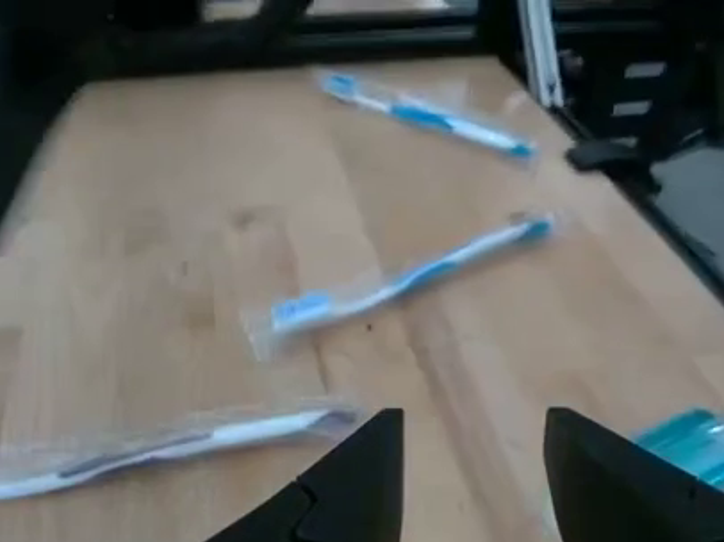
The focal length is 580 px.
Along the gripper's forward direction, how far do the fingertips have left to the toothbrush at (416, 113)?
Approximately 39.2 centimeters.
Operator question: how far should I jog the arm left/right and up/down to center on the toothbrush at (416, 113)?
You'd go 1.3 centimeters left and 5.8 centimeters up.
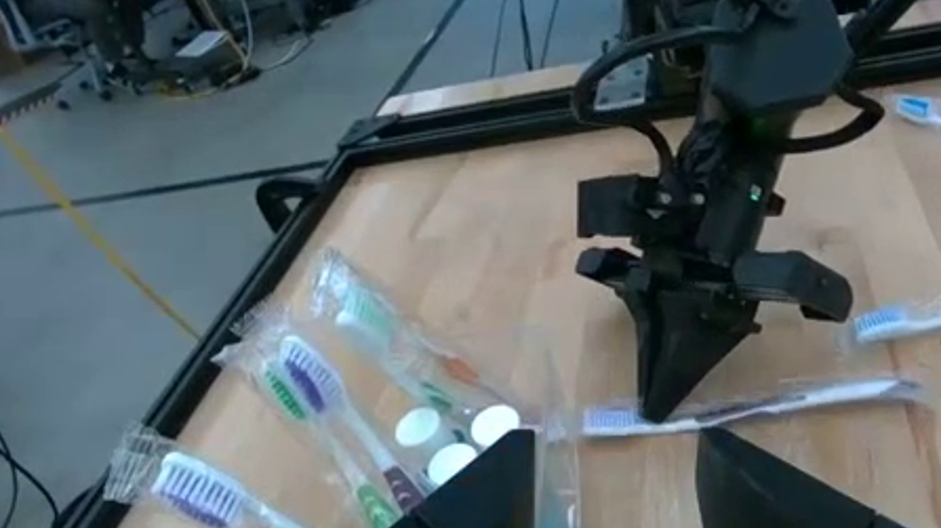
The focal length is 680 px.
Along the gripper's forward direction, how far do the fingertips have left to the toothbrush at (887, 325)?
Approximately 28.9 centimeters.
